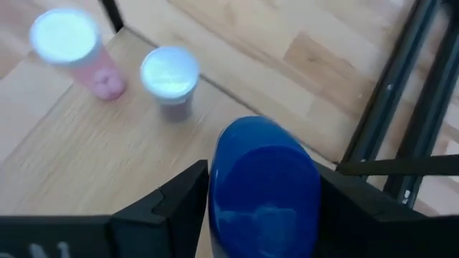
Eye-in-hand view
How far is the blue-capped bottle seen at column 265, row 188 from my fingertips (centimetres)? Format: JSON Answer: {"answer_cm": 3.4}
